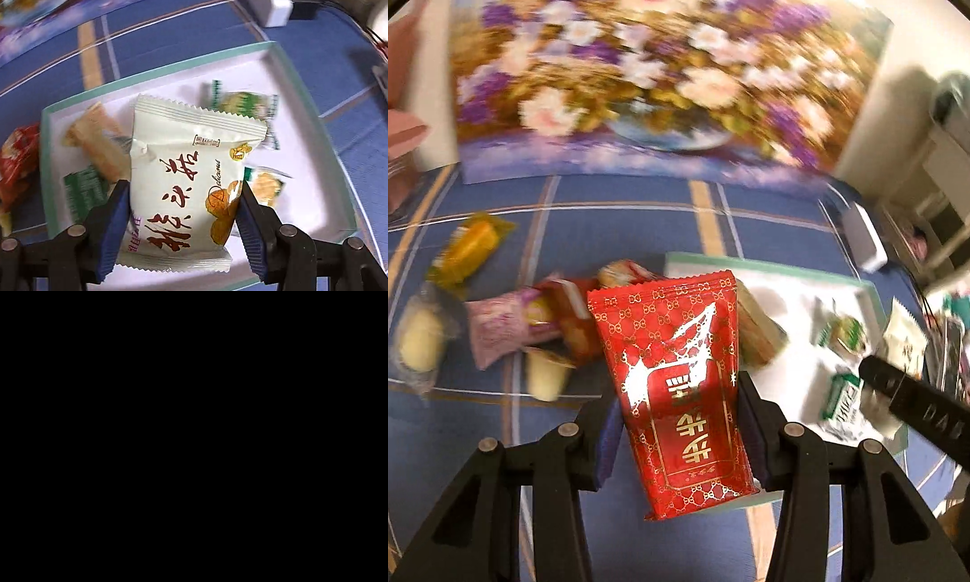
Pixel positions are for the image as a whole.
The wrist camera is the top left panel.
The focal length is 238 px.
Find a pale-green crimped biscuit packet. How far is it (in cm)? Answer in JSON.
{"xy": [194, 179], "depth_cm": 10.5}
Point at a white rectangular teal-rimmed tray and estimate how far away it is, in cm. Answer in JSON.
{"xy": [298, 140], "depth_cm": 23.4}
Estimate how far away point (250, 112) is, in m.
0.228
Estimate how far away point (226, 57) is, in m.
0.264
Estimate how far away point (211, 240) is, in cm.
10.3
